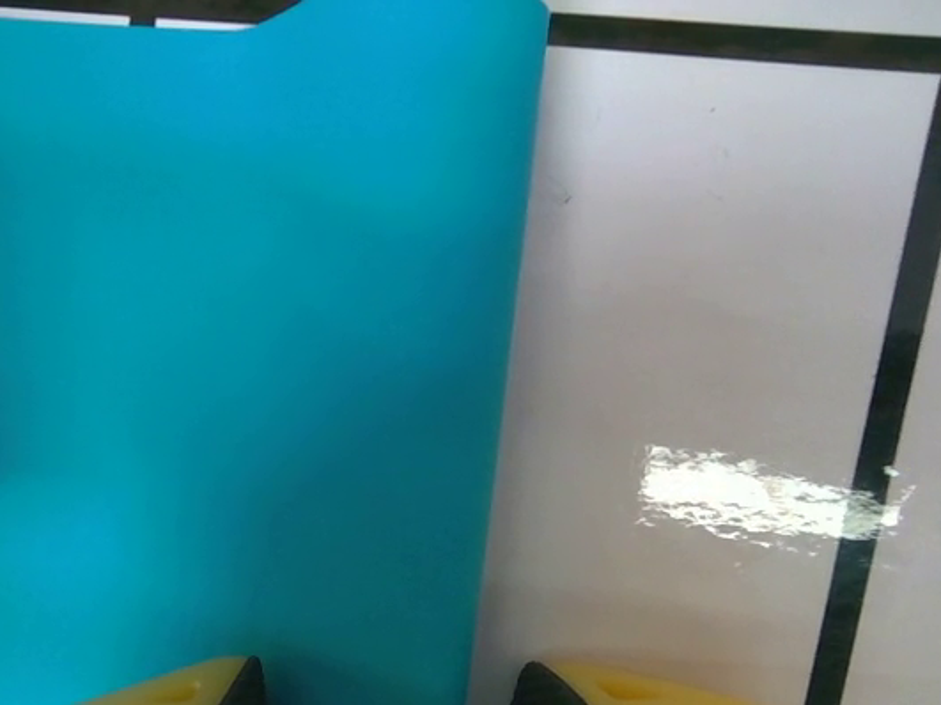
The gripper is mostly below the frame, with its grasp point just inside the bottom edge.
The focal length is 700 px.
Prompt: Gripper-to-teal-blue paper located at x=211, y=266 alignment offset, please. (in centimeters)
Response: left by 2.4 centimeters, up by 5.1 centimeters

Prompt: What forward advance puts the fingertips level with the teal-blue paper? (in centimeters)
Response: about 2.1 centimeters

